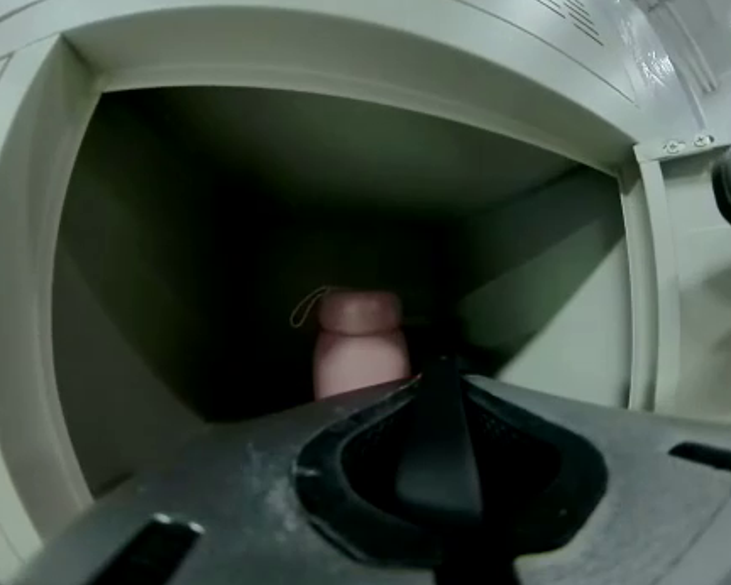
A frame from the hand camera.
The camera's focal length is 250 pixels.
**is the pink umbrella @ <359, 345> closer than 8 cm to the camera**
no

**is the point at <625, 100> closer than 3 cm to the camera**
no

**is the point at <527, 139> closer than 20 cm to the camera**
yes

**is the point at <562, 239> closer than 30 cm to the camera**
yes

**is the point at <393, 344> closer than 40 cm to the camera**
yes

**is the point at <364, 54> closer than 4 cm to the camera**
no

